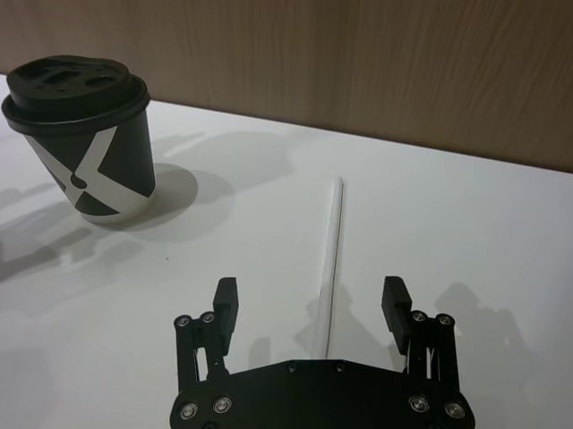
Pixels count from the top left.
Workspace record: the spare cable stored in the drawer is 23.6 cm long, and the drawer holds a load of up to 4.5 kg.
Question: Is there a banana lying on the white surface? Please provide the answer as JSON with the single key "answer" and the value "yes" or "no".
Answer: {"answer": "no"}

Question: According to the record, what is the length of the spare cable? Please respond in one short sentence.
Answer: The spare cable is 23.6 cm long.

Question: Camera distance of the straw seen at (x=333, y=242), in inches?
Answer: 10.8

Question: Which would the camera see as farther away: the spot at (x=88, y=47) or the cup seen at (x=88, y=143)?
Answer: spot at (x=88, y=47)

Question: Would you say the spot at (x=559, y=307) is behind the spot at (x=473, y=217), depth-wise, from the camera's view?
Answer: No

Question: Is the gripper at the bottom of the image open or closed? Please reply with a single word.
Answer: Open

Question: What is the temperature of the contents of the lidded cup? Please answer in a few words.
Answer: Cannot be determined from the photo.

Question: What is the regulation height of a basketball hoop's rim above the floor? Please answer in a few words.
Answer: 10 feet (about 3.05 metres).

